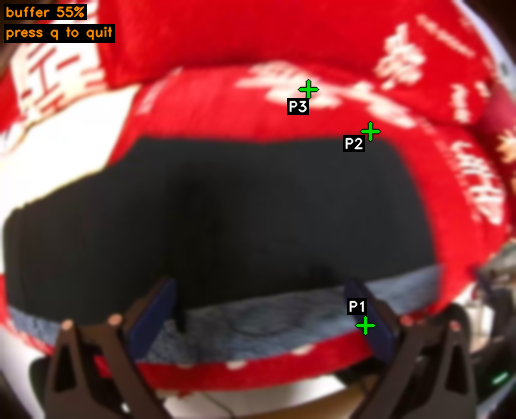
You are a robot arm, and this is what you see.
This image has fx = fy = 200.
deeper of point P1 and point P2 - Point P2
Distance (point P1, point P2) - 265 mm
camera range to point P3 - 275 mm
